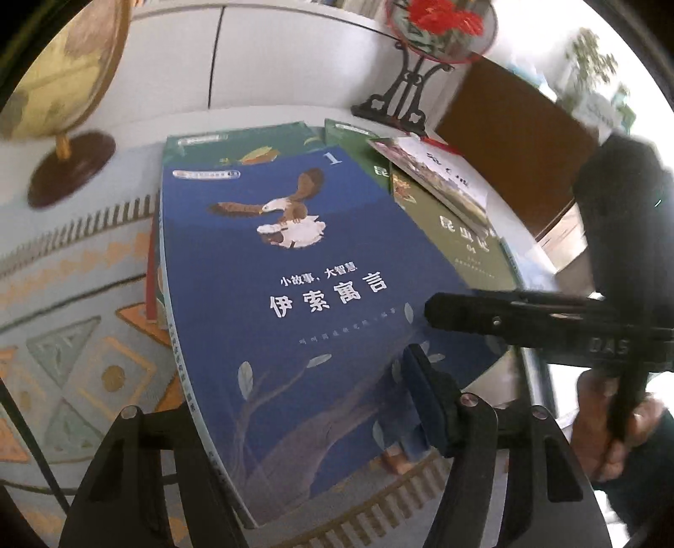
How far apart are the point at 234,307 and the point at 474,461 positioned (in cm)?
11.7

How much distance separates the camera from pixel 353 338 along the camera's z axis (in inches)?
4.84

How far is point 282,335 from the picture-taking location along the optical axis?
11.8 centimetres

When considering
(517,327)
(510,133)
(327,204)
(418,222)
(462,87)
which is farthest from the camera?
(462,87)

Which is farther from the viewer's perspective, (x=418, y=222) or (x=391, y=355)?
(x=418, y=222)

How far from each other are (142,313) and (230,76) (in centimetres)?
35.2

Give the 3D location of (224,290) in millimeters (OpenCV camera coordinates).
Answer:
(-56, 5, 123)

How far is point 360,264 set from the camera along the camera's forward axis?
0.499 feet

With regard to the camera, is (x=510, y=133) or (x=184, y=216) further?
(x=510, y=133)

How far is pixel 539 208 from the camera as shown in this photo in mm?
370

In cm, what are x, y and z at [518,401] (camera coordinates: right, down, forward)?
(15.0, 9.7, 15.4)

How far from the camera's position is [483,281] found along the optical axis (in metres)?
0.194

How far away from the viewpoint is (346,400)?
103 mm

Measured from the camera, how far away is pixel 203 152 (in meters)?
0.209

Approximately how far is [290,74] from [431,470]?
0.503 meters

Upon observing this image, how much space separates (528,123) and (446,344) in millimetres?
506

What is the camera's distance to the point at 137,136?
0.718ft

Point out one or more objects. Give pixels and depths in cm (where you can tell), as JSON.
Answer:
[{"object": "olive-green insect book", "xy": [464, 240], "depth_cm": 21.8}, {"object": "green-topped book", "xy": [236, 148], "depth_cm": 22.1}, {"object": "black ornament stand", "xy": [405, 97], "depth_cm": 37.1}, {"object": "patterned tablecloth", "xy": [63, 316]}, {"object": "globe", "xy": [63, 63]}]
